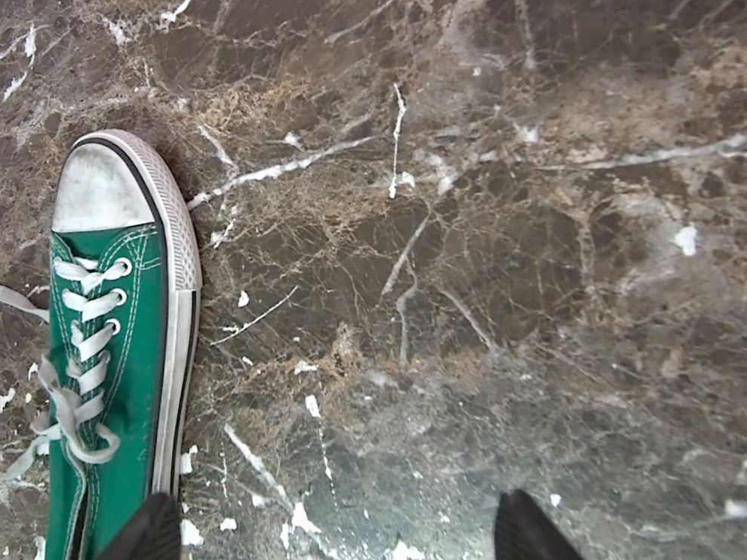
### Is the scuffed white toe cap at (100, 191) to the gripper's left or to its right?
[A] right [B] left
[B]

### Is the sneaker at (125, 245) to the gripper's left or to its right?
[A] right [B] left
[B]

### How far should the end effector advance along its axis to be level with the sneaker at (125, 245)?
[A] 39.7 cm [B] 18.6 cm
[B]

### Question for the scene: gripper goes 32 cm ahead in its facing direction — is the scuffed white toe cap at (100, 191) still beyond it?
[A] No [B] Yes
[A]

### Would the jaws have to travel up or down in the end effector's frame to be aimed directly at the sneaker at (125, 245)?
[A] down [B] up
[A]

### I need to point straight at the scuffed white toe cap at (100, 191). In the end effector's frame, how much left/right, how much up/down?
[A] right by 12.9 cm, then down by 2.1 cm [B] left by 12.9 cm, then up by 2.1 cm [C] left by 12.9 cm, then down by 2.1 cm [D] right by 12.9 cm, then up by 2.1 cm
[C]

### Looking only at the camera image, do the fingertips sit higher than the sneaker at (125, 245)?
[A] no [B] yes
[A]

